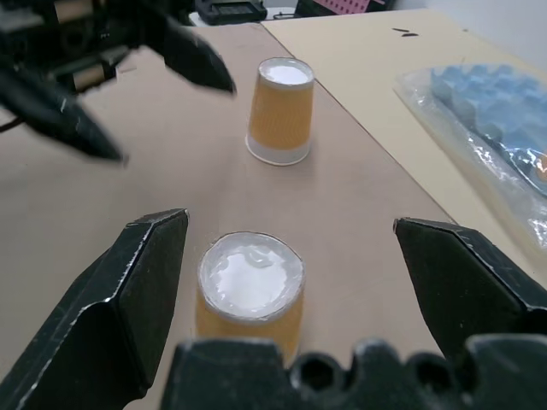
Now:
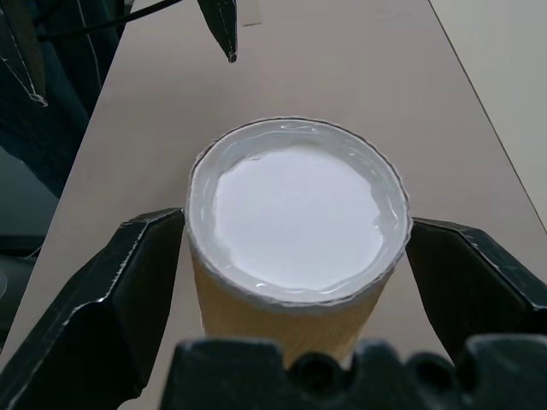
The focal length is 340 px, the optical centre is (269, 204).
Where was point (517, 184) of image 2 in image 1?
[376, 148]
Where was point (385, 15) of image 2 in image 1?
[243, 51]
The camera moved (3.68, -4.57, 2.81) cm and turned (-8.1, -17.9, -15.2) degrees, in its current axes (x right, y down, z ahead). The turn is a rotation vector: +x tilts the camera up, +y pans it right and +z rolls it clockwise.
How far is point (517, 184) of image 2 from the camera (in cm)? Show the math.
In image 1: (376, 148)
Lens distortion: small
With the camera's turn undone = (376, 148) rotated by (8.1, 17.9, 15.2) degrees = (537, 136)
Disparity in y = 136 - 184 = -48 px
Pixels from centre = 136 - 204 = -68 px
Depth = (focal length * move down - pixels from centre * move ahead) / disparity = (340 * (-4.57) - (-68) * 2.81) / (-48) = (-1553.8 - (-191.08)) / (-48) = -1362.72 / (-48) = 28.4 cm
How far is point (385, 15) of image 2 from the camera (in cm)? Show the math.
In image 1: (243, 51)
Lens distortion: small
With the camera's turn undone = (243, 51) rotated by (8.1, 17.9, 15.2) degrees = (406, -7)
Disparity in y = -7 - 15 = -22 px
Pixels from centre = -7 - 204 = -211 px
Depth = (focal length * move down - pixels from centre * move ahead) / disparity = (340 * (-4.57) - (-211) * 2.81) / (-22) = (-1553.8 - (-592.91)) / (-22) = -960.89 / (-22) = 43.7 cm
